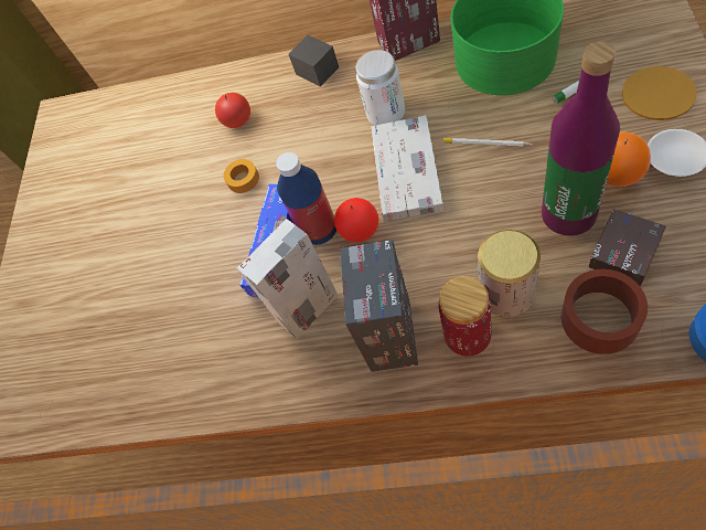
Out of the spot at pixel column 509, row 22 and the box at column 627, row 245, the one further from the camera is the spot at pixel column 509, row 22.
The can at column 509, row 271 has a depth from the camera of 0.747 metres.
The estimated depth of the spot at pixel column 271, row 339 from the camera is 0.890 metres.
